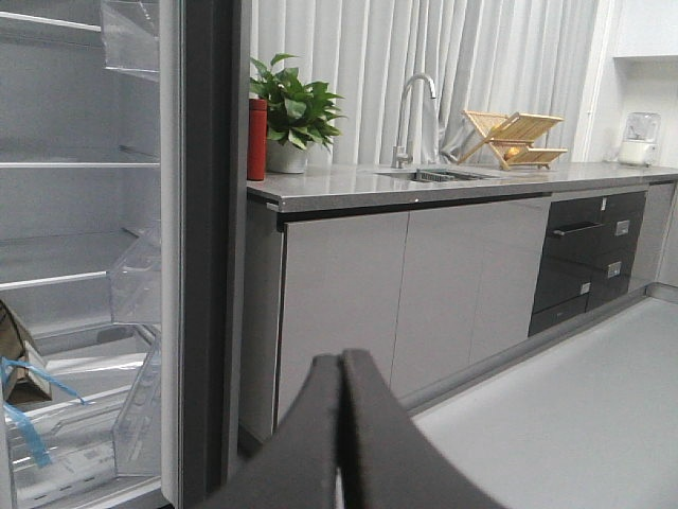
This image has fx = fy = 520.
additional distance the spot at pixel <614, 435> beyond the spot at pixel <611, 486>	27 cm
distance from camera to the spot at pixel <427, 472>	7 cm
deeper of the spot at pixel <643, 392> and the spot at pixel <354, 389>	the spot at pixel <643, 392>
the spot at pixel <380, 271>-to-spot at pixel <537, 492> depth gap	24 cm
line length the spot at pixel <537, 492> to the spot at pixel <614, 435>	51 cm
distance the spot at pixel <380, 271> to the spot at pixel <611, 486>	107 cm
